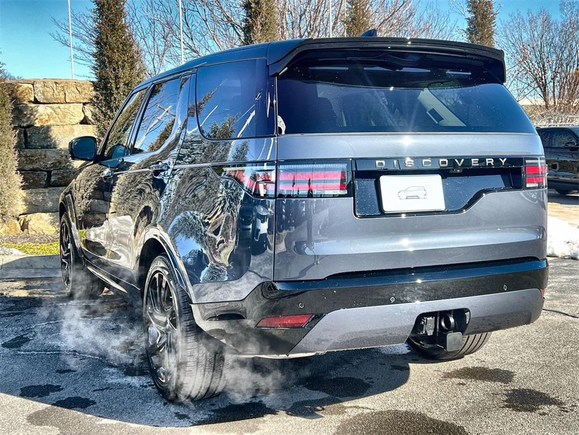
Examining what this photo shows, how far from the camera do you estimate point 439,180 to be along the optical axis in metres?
2.73

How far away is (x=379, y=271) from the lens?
2639 mm

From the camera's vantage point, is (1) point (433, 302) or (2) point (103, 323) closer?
(1) point (433, 302)

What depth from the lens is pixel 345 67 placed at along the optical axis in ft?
9.14

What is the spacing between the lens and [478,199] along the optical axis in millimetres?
2795

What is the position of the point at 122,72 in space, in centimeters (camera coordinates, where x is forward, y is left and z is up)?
(1003, 281, 243)

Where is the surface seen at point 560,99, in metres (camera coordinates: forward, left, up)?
(29.23, -13.27, 5.77)

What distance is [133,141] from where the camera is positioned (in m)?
4.02

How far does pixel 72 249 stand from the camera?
5410 millimetres

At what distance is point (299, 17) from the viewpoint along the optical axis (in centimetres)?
1385

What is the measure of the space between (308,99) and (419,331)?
3.86 ft

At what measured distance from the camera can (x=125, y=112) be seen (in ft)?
14.7

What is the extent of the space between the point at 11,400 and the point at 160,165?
1.55 meters

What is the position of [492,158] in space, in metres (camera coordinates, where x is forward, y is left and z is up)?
(2.84, -0.97, 0.28)

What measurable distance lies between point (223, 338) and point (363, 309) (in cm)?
66

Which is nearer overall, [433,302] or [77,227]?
[433,302]

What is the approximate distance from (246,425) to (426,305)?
1098 mm

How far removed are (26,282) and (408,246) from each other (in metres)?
5.20

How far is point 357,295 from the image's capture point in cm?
258

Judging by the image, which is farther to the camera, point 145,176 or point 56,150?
point 56,150

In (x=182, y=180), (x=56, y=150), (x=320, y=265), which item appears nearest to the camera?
(x=320, y=265)

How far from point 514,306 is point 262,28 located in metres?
9.82

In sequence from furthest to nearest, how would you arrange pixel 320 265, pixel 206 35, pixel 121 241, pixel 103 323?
pixel 206 35
pixel 103 323
pixel 121 241
pixel 320 265
